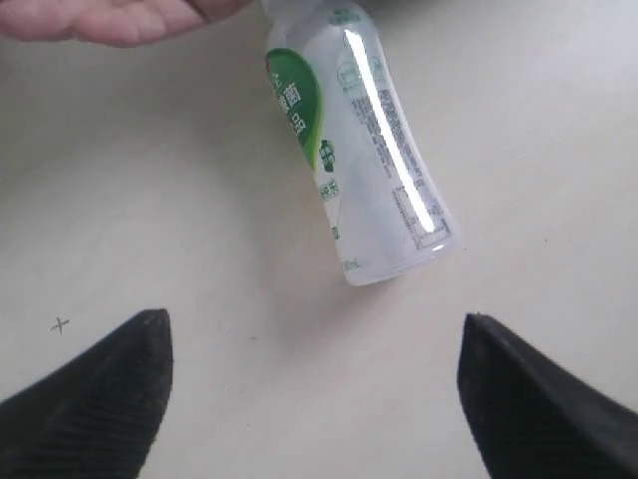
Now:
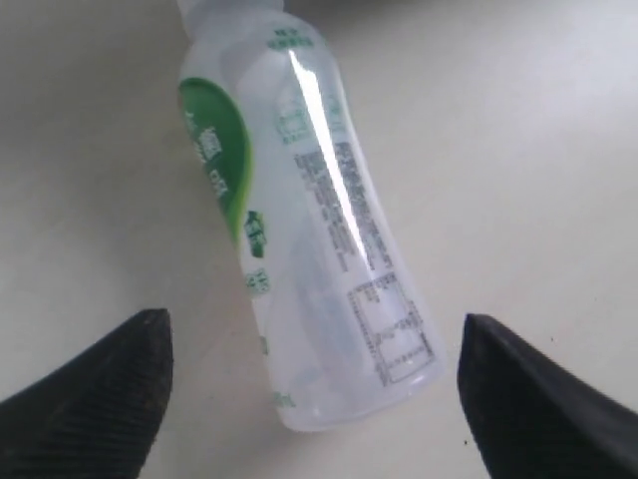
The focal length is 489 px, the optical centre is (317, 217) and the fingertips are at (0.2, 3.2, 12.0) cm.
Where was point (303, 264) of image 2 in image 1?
[361, 174]
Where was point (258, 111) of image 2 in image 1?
[325, 69]
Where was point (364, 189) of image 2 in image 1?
[400, 122]
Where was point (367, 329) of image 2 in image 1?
[405, 214]
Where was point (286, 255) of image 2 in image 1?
[348, 169]
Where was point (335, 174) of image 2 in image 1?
[379, 112]
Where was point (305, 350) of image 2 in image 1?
[364, 231]
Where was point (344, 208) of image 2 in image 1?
[387, 135]
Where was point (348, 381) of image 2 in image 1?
[393, 247]
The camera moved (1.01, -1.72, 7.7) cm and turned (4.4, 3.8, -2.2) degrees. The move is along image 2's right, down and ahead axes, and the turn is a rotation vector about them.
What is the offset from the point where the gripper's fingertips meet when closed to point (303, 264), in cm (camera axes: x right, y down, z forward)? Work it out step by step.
Same point in image 1: (361, 174)
Lens distortion: small
Corrected for the turn = (361, 174) rotated by (-4.4, -3.8, 2.2) degrees = (329, 213)
Disparity in y = 213 - 264 = -51 px
Pixels from centre = 213 - 217 = -4 px
Depth = (focal length × move down - pixels from centre × move ahead) / disparity = (489 × (-1.72) - (-4) × 7.7) / (-51) = (-841.08 - (-30.8)) / (-51) = -810.28 / (-51) = 15.9 cm
Right of the camera = (x - centre x) × depth / focal length = (303 - 317) × 15.9 / 489 = -0.5 cm
Down from the camera = (y - centre y) × depth / focal length = (264 - 217) × 15.9 / 489 = 1.5 cm
Offset = (right, down, depth) - fingertips = (-0.5, 1.5, 15.9) - (0.2, 3.2, 12.0) = (-0.7, -1.7, 3.9) cm
Between the fingers? no
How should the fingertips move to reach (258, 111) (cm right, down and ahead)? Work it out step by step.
Same point in image 1: (325, 69)
Lens distortion: small
Corrected for the turn = (325, 69) rotated by (-4.4, -3.8, 2.2) degrees = (298, 109)
Disparity in x = 298 - 258 = 40 px
Pixels from centre = 298 - 317 = -19 px
Depth = (focal length × move right - pixels from centre × move ahead) / disparity = (489 × 1.01 - (-19) × 7.7) / 40 = (493.89 - (-146.3)) / 40 = 640.19 / 40 = 16.0 cm
Right of the camera = (x - centre x) × depth / focal length = (258 - 317) × 16.0 / 489 = -1.9 cm
Down from the camera = (y - centre y) × depth / focal length = (111 - 217) × 16.0 / 489 = -3.5 cm
Offset = (right, down, depth) - fingertips = (-1.9, -3.5, 16.0) - (0.2, 3.2, 12.0) = (-2.1, -6.7, 4.0) cm
Between the fingers? no
